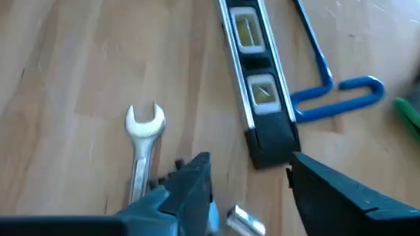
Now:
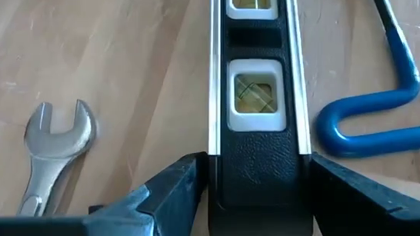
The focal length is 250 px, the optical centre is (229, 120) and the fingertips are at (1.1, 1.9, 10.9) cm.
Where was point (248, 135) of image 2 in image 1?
[266, 116]
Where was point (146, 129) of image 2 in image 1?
[195, 116]
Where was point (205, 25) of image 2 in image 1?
[218, 53]
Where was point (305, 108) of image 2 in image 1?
[289, 99]
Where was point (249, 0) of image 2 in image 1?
[247, 40]
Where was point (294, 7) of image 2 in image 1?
[273, 45]
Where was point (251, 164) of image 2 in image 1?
[270, 129]
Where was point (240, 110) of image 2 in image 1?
[257, 103]
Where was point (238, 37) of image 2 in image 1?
[248, 63]
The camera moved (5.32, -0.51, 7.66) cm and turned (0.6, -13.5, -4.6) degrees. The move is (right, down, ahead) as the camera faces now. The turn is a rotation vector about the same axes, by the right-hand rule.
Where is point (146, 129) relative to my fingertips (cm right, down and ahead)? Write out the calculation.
Same point in image 1: (195, 116)
Lens distortion: small
Corrected for the turn = (195, 116) rotated by (-0.6, 13.5, 4.6) degrees = (254, 118)
Shift in x = 254 - 146 = 108 px
Pixels from centre = 254 - 229 = 25 px
Depth = (focal length * move right - pixels from centre * move ahead) / shift = (250 * 5.32 - 25 * 7.66) / 108 = (1330 - 191.5) / 108 = 1138.5 / 108 = 10.5 cm
Right of the camera = (x - centre x) * depth / focal length = (146 - 229) * 10.5 / 250 = -3.5 cm
Down from the camera = (y - centre y) * depth / focal length = (129 - 120) * 10.5 / 250 = 0.4 cm
Offset = (right, down, depth) - fingertips = (-3.5, 0.4, 10.5) - (1.1, 1.9, 10.9) = (-4.6, -1.5, -0.4) cm
Between the fingers? maybe
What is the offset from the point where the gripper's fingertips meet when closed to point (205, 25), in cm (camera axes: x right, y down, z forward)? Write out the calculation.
Same point in image 1: (218, 53)
Lens distortion: small
Corrected for the turn = (218, 53) rotated by (-0.6, 13.5, 4.6) degrees = (283, 56)
Shift in x = 283 - 205 = 78 px
Pixels from centre = 283 - 229 = 54 px
Depth = (focal length * move right - pixels from centre * move ahead) / shift = (250 * 5.32 - 54 * 7.66) / 78 = (1330 - 413.64) / 78 = 916.36 / 78 = 11.7 cm
Right of the camera = (x - centre x) * depth / focal length = (205 - 229) * 11.7 / 250 = -1.1 cm
Down from the camera = (y - centre y) * depth / focal length = (25 - 120) * 11.7 / 250 = -4.4 cm
Offset = (right, down, depth) - fingertips = (-1.1, -4.4, 11.7) - (1.1, 1.9, 10.9) = (-2.2, -6.3, 0.8) cm
Between the fingers? no
